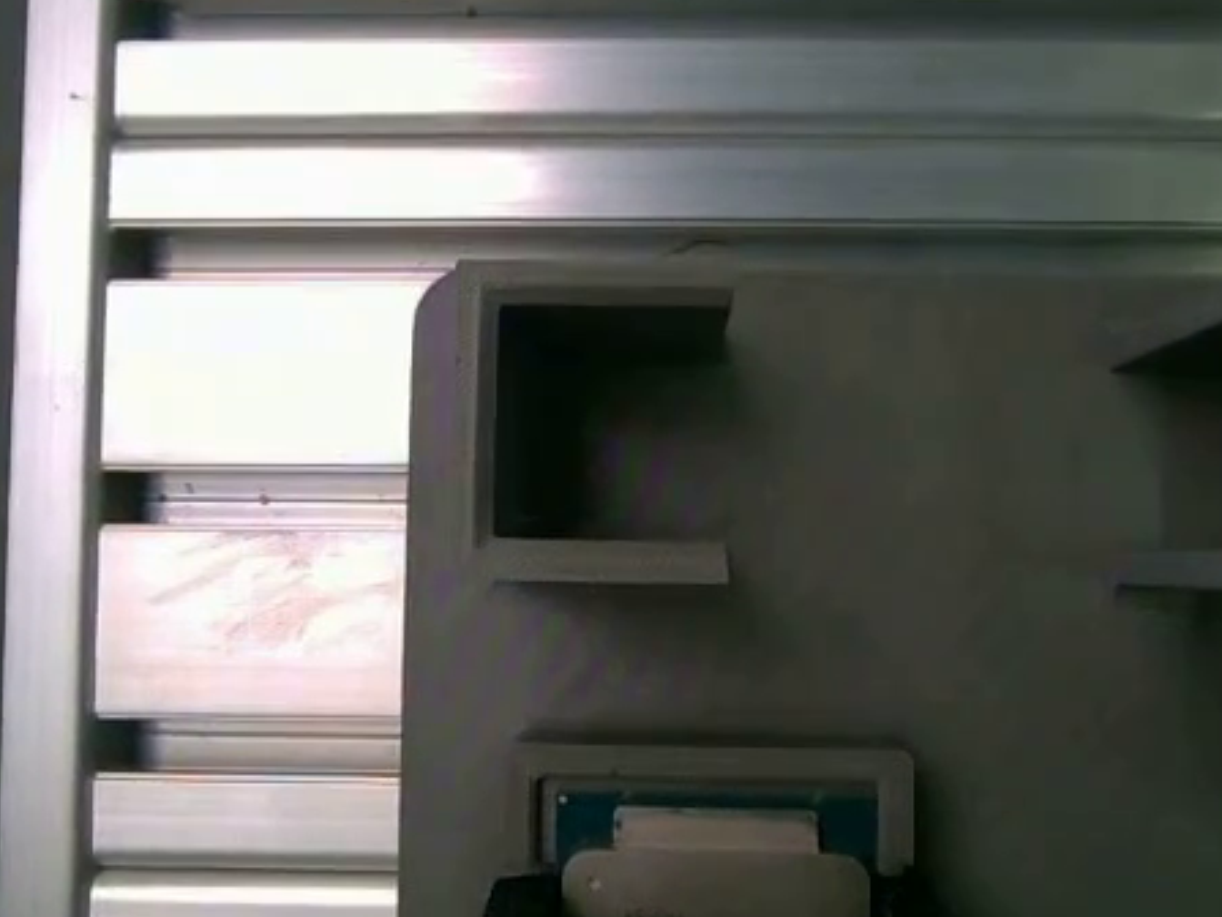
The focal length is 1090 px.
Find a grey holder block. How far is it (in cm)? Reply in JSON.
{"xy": [587, 361], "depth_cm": 16.5}
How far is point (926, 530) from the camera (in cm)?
16.5
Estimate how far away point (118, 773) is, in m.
0.17
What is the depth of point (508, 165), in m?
0.18
